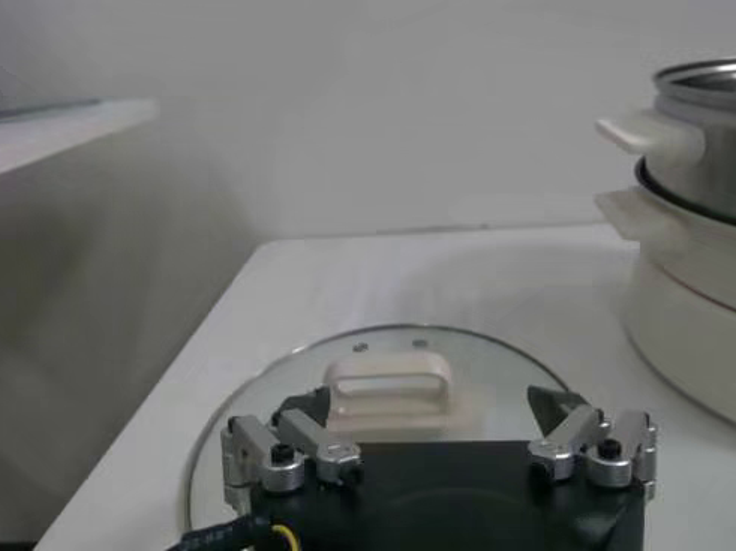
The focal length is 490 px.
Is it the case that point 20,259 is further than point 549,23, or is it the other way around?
point 20,259

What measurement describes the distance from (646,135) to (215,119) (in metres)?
0.525

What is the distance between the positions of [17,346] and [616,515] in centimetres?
96.7

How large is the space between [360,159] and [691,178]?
0.427m

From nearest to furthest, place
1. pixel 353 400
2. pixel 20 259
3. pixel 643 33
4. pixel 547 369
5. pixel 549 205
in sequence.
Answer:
pixel 353 400 → pixel 547 369 → pixel 643 33 → pixel 549 205 → pixel 20 259

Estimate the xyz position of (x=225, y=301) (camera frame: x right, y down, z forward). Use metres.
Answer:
(-0.161, 0.030, 0.575)

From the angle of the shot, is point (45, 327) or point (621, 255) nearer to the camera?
point (621, 255)

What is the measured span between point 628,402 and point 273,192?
0.510 meters

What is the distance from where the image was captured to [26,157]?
380 millimetres

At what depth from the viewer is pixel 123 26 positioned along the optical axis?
2.008 feet

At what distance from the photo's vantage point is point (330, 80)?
2.019ft

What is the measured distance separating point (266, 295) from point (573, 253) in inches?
14.69

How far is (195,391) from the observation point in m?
0.437

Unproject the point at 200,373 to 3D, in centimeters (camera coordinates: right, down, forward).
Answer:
(-15.2, 9.0, 46.0)

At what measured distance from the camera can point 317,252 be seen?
66.6cm

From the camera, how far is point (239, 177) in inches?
26.94

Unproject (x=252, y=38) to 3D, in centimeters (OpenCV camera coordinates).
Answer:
(-13.7, -28.5, 60.3)

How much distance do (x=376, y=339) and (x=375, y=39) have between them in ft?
1.195

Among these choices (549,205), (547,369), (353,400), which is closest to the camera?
(353,400)

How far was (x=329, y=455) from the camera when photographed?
0.152 metres

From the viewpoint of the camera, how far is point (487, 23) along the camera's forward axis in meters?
0.567

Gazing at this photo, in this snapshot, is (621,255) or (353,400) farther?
(621,255)

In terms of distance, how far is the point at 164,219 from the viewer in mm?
722
